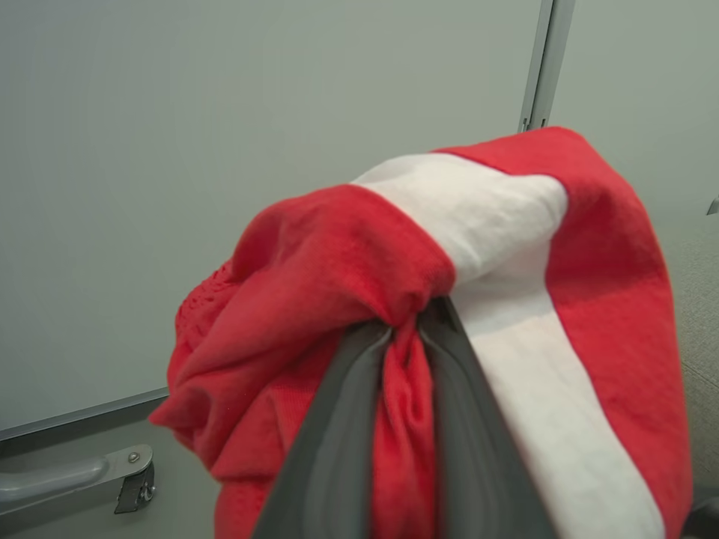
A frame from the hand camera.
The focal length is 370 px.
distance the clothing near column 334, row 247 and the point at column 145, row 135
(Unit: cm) Just about 49.1 centimeters.
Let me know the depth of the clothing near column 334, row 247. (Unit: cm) It's about 7.9 centimeters away.
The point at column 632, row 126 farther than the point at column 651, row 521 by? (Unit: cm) Roughly 73.7 centimeters.
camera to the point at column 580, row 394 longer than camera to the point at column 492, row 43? No
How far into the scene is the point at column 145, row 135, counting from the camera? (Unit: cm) Roughly 46.5 centimeters.
